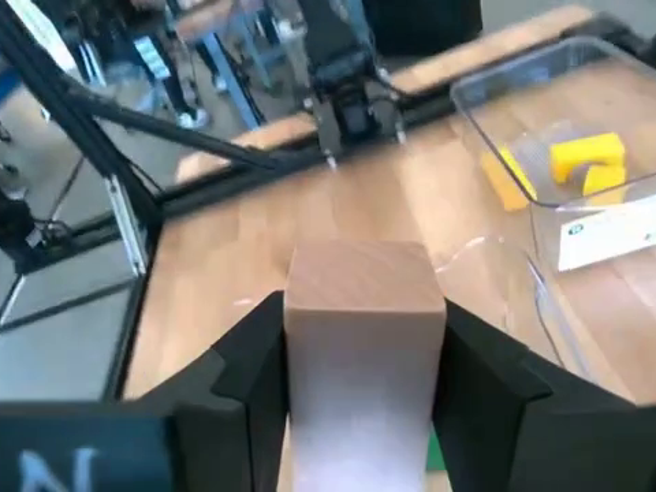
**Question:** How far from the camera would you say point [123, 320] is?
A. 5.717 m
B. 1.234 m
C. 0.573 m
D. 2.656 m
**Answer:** C

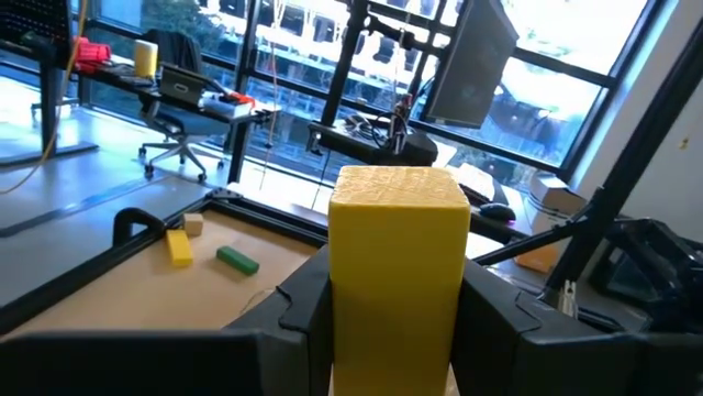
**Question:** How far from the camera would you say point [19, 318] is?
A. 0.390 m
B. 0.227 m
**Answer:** A

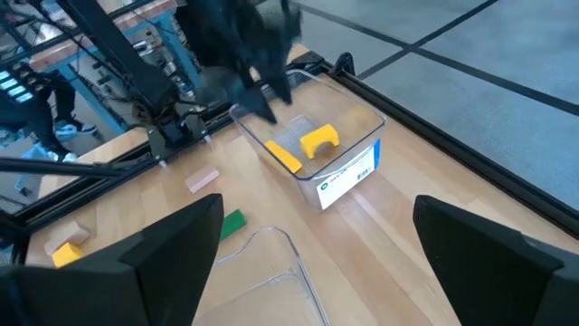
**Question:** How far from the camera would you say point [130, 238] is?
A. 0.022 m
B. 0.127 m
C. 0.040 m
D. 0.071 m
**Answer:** D

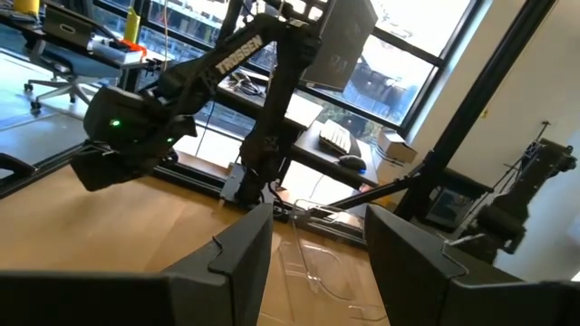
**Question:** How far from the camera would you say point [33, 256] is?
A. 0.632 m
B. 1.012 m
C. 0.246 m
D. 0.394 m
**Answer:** D

